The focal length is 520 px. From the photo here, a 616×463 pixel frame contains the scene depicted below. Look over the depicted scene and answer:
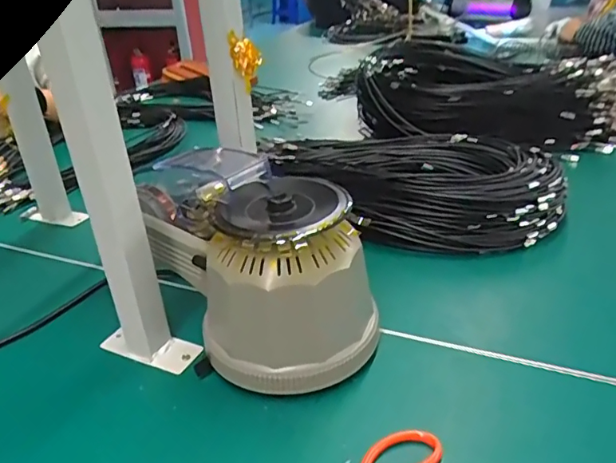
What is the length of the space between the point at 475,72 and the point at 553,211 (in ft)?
1.762

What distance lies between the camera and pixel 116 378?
0.469m

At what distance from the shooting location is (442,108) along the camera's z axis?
0.897 metres

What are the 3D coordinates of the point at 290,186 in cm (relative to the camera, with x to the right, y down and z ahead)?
(-1.6, -4.1, 46.8)

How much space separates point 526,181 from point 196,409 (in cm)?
46.2

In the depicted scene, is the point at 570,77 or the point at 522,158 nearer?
the point at 522,158

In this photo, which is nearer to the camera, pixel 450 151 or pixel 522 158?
pixel 522 158

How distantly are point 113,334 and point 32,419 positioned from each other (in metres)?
0.107

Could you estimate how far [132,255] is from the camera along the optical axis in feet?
1.429

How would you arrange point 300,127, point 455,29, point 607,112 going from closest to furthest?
point 607,112 < point 300,127 < point 455,29

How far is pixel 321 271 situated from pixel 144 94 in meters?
1.115

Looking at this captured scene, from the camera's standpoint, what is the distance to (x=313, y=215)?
16.90 inches

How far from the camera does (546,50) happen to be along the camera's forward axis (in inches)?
64.86

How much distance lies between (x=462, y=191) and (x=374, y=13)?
1.736 metres

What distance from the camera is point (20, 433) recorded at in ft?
1.377

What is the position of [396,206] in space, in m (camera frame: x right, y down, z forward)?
(0.108, -0.031, 0.631)

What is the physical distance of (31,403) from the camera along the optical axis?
0.446 m

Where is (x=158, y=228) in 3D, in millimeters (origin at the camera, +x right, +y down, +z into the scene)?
(-144, -3, 498)

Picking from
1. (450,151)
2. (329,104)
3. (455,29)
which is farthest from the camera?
(455,29)

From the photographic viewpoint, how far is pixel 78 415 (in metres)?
0.436

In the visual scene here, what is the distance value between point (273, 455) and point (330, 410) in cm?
6.2

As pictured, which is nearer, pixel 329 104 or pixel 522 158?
pixel 522 158

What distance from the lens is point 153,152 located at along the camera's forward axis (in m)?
0.955
